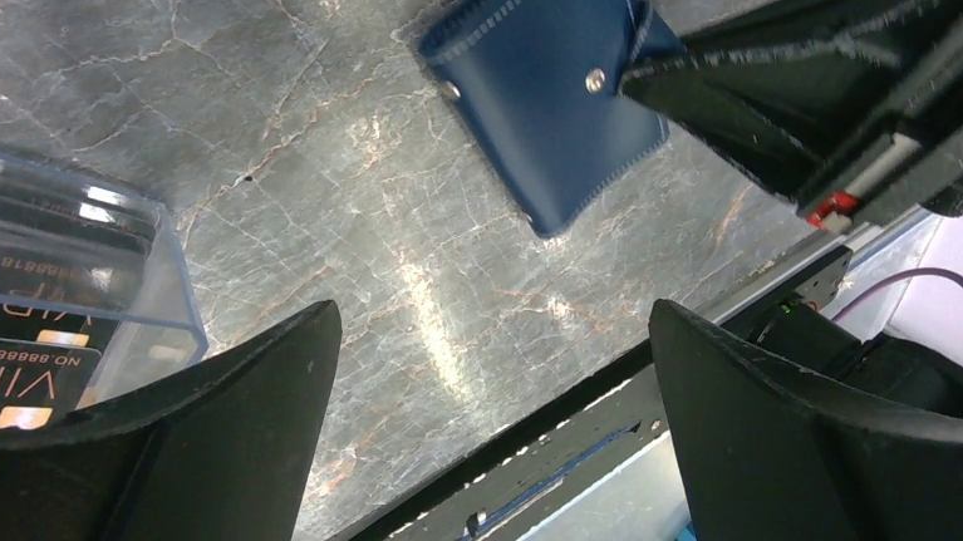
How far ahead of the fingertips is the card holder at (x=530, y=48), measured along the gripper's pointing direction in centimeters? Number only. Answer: 9.0
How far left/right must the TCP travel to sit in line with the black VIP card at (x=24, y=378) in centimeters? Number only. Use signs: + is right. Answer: -12.9
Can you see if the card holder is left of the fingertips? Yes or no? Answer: no
